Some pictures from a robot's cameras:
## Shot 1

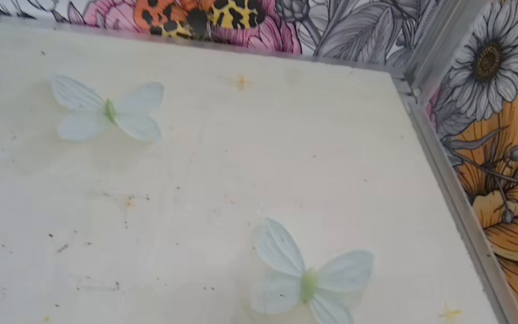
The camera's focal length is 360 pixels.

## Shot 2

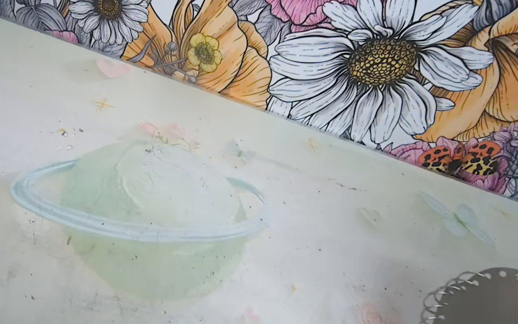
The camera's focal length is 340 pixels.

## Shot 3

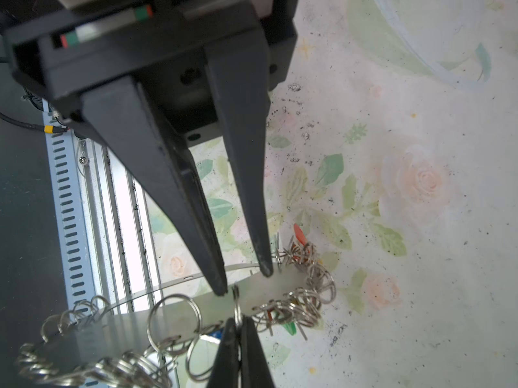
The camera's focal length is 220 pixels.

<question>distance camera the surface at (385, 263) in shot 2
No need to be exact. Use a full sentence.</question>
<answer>The camera sees the surface at (385, 263) in shot 2 at a depth of 0.44 m.</answer>
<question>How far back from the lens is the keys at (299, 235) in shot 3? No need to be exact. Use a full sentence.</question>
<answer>Measured from the camera, the keys at (299, 235) in shot 3 is 0.29 m away.</answer>
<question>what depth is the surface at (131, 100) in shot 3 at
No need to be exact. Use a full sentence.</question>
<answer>The surface at (131, 100) in shot 3 sits 0.07 m from the camera.</answer>
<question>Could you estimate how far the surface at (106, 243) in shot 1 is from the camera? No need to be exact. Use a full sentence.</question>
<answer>The surface at (106, 243) in shot 1 has a depth from the camera of 0.27 m.</answer>
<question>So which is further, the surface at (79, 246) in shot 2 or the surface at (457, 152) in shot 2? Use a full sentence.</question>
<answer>Of the surface at (79, 246) in shot 2 and the surface at (457, 152) in shot 2, the more distant from the viewpoint is the surface at (457, 152) in shot 2.</answer>
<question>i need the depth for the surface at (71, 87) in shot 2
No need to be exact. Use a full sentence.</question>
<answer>The range from the camera to the surface at (71, 87) in shot 2 is 0.41 m.</answer>
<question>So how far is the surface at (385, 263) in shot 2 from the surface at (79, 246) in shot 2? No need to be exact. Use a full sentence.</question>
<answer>The distance from the surface at (385, 263) in shot 2 to the surface at (79, 246) in shot 2 is 0.35 m.</answer>
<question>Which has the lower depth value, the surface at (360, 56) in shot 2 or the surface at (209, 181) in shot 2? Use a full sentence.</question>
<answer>Comparing the surface at (360, 56) in shot 2 with the surface at (209, 181) in shot 2, the nearer to the camera is the surface at (209, 181) in shot 2.</answer>
